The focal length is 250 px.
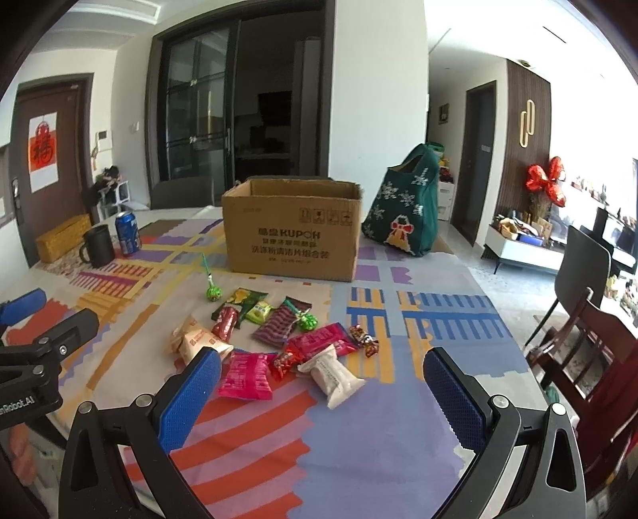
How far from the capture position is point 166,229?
67.3 centimetres

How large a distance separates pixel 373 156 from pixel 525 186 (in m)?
1.907

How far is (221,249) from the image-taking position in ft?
1.768

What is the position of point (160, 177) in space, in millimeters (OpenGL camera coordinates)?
(-1432, 861, -1694)

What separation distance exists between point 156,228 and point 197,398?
818mm

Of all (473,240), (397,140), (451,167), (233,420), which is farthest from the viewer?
(451,167)

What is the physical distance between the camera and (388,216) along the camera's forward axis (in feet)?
1.716

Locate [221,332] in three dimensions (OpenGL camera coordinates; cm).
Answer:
(-12.9, -7.4, -28.8)

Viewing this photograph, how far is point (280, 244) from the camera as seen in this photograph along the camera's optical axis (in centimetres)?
40.6

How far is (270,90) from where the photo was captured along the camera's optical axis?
2.875m

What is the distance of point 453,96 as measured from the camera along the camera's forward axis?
2.700 meters

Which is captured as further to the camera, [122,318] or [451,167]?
[451,167]

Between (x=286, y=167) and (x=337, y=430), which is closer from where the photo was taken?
(x=337, y=430)

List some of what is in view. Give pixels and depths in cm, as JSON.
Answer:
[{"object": "pink packet", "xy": [247, 375], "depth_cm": 22.8}, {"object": "snacks", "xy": [275, 339], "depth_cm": 30.2}, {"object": "white packet", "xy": [335, 377], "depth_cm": 23.4}, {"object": "open cardboard box", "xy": [293, 232], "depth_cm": 39.2}]

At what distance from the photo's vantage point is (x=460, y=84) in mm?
2391

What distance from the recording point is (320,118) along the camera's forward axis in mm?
1322

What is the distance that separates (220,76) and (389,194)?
69.24 inches

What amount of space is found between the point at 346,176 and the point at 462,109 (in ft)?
9.223
